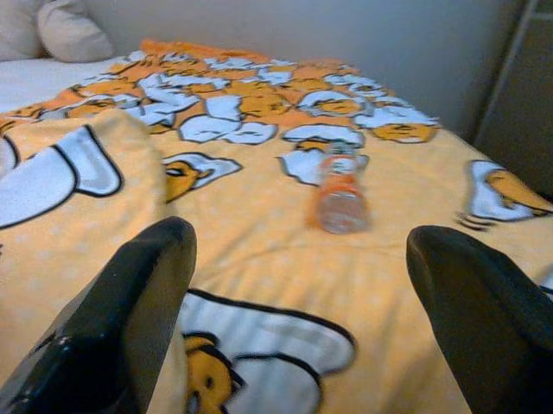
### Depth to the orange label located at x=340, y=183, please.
The range from the camera to the orange label located at x=340, y=183 is 403 millimetres.

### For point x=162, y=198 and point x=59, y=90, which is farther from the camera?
Looking at point x=162, y=198 and point x=59, y=90, the one further back is point x=59, y=90.

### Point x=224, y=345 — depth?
The z-distance from the camera to point x=224, y=345 is 306 millimetres.

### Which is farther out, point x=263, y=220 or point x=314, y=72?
Of point x=263, y=220 and point x=314, y=72, the one sitting further away is point x=314, y=72.

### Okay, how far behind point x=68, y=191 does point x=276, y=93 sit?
In this image, point x=276, y=93 is behind point x=68, y=191 by roughly 496 millimetres.

